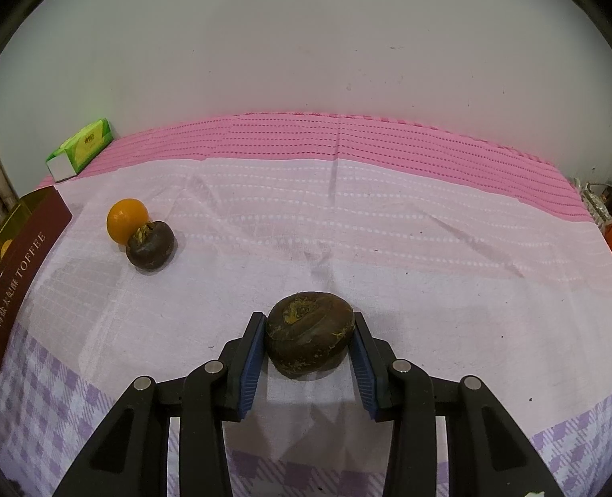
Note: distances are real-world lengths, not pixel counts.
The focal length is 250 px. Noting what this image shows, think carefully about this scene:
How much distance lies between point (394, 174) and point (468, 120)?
0.763 feet

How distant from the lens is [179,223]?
7.06 inches

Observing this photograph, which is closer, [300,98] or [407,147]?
[407,147]

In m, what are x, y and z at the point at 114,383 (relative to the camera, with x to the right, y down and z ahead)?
(-0.111, 0.077, 0.094)

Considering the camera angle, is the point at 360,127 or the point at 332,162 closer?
the point at 332,162

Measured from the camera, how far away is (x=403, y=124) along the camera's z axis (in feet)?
0.997

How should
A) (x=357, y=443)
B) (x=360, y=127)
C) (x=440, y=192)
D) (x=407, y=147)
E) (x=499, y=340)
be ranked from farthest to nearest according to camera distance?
(x=360, y=127), (x=407, y=147), (x=440, y=192), (x=499, y=340), (x=357, y=443)

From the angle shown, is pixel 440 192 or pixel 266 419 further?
pixel 440 192

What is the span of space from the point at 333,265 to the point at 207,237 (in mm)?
91

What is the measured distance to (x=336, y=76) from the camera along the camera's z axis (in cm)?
28.7

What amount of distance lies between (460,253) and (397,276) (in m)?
0.059

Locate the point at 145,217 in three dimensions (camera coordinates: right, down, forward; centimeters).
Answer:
(-12.4, -2.5, 16.1)

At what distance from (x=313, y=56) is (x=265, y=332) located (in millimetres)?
350

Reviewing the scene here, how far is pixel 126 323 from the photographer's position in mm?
121

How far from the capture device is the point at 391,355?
8.2 cm

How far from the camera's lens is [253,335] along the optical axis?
0.307 ft

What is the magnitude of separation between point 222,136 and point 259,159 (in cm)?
9.5

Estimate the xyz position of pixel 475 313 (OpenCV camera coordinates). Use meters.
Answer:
(0.106, 0.039, 0.123)

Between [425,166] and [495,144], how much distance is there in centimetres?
21.0

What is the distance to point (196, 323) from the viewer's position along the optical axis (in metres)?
0.124

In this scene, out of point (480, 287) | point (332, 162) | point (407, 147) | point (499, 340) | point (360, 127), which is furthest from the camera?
point (360, 127)

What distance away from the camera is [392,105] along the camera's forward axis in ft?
0.999

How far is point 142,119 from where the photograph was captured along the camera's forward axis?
34.1 cm
